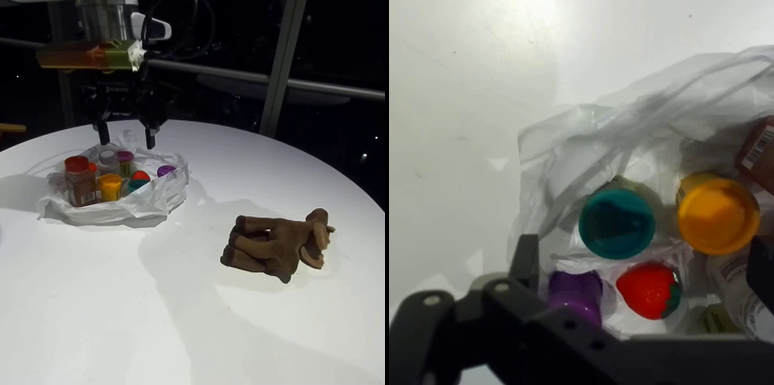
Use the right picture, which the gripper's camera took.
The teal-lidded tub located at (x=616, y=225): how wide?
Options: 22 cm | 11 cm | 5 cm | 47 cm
5 cm

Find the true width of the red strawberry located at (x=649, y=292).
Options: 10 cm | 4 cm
4 cm

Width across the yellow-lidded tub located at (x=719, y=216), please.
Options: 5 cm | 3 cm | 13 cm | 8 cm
5 cm

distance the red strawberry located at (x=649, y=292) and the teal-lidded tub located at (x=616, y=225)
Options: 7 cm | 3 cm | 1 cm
7 cm

